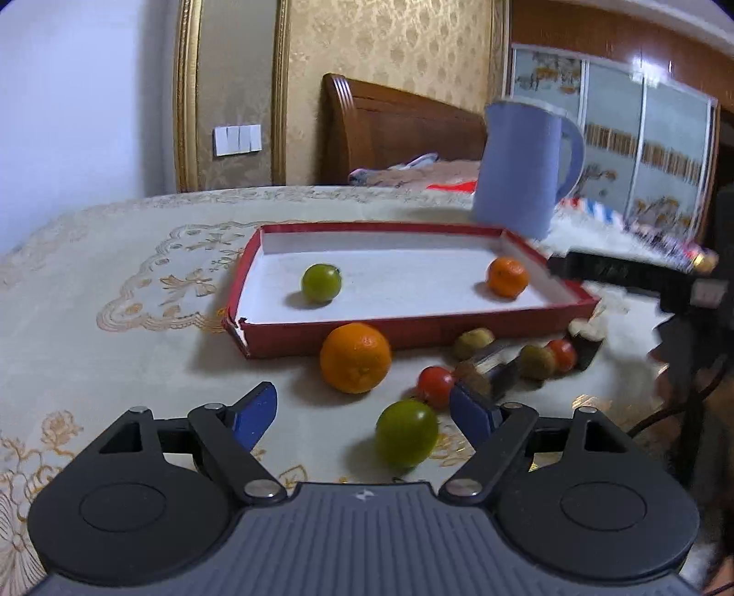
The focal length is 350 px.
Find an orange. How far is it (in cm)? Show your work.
Position in the image: (355, 359)
Edge pixels: (338, 389), (372, 327)
Apparent size = sqrt((372 - 338)^2 + (389 - 327)^2) = 71 px
Actual size ≈ 4.3 cm
Depth = focal length * actual size / apparent size = 350 * 4.3 / 71 = 21.2 cm
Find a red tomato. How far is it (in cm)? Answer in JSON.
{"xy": [562, 348], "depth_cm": 23.2}
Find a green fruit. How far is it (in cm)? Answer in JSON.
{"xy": [406, 431], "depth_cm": 15.3}
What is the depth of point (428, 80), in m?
1.715
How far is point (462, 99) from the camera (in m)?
2.145
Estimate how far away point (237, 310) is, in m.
0.245
